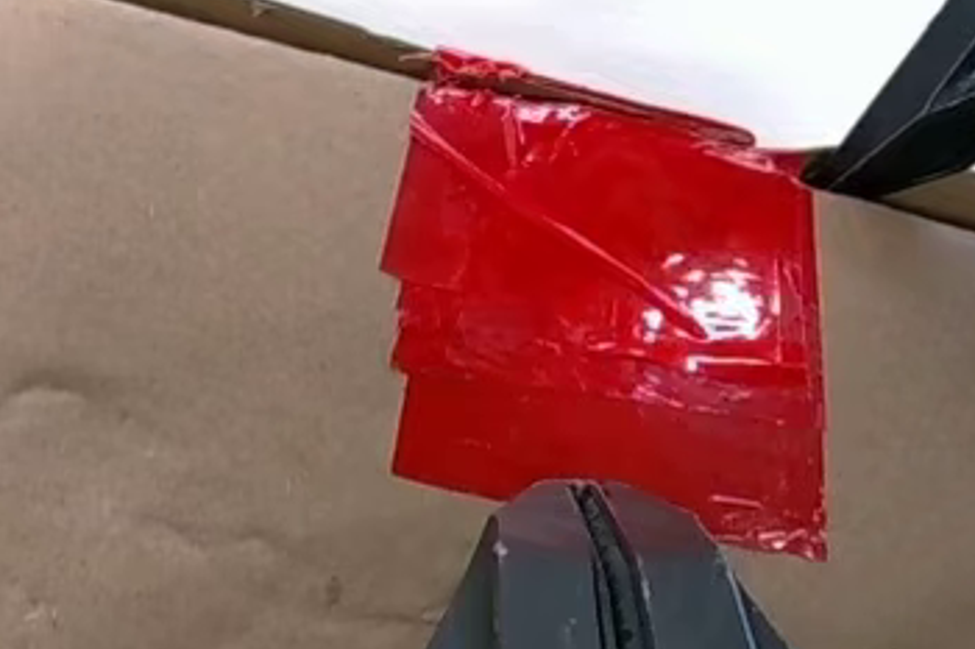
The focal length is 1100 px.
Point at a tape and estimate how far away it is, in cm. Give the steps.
Location: (605, 321)
Opposite edges: (383, 259), (821, 345)
Size in the image = √((821 − 383)² + (345 − 259)²) = 446 px
True size ≈ 5.0 cm
Depth = focal length × true size / size in the image = 1100 × 5.0 / 446 = 12.3 cm
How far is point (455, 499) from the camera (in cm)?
10.5
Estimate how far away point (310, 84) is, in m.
0.125
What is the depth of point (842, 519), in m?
0.115
